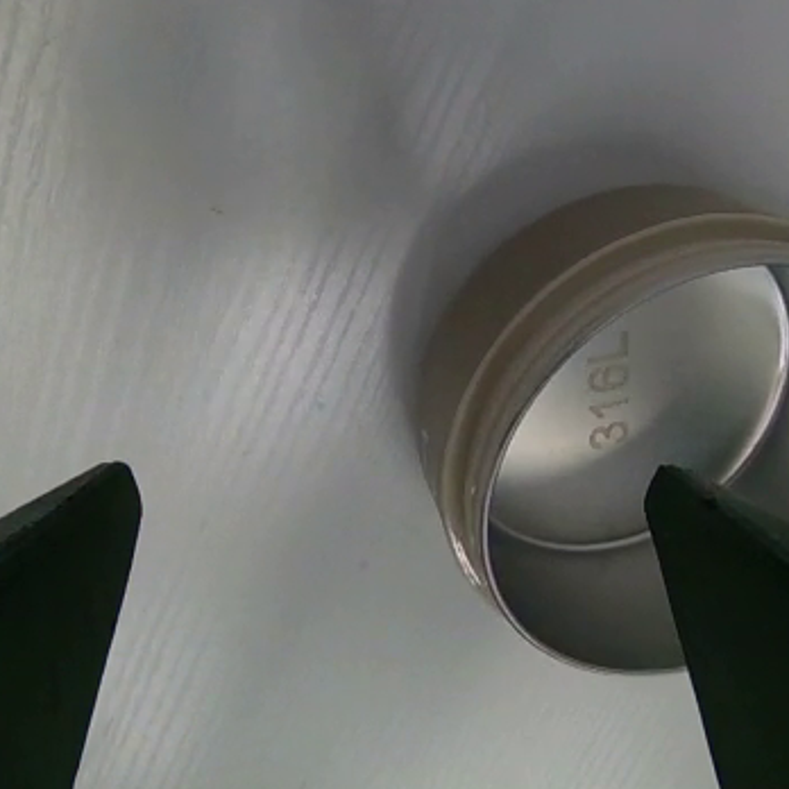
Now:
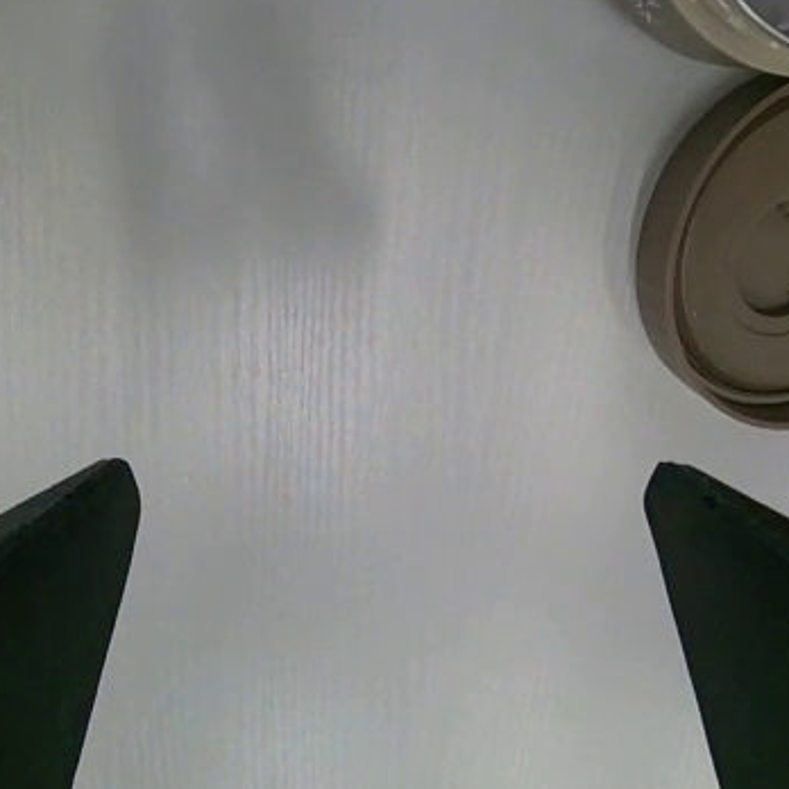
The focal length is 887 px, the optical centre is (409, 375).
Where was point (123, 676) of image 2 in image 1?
[454, 651]
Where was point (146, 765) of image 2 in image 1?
[423, 739]
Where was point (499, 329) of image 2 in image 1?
out of view
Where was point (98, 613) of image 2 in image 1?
on the gripper
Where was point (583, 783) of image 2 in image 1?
out of view
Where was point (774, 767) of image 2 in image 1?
on the gripper
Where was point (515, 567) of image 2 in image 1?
out of view
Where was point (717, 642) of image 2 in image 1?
on the gripper
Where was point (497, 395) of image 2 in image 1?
out of view
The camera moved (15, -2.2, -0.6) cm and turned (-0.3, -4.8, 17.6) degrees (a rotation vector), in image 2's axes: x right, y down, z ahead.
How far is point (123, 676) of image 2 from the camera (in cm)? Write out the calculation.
Same point in image 1: (454, 651)
Lens distortion: small
Corrected for the turn = (454, 651) rotated by (0.3, 4.8, -17.6) degrees = (610, 611)
Shift in x = 610 - 123 = 487 px
Pixels from centre = 610 - 409 = 201 px
Depth = (focal length · move right - pixels from centre · move ahead) / shift = (887 · 15 - 201 · (-0.6)) / 487 = (13305 - (-120.6)) / 487 = 13425.6 / 487 = 27.6 cm
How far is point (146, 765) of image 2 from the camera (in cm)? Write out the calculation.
Same point in image 1: (423, 739)
Lens distortion: small
Corrected for the turn = (423, 739) rotated by (0.3, 4.8, -17.6) degrees = (606, 704)
Shift in x = 606 - 146 = 460 px
Pixels from centre = 606 - 409 = 197 px
Depth = (focal length · move right - pixels from centre · move ahead) / shift = (887 · 15 - 197 · (-0.6)) / 460 = (13305 - (-118.2)) / 460 = 13423.2 / 460 = 29.2 cm
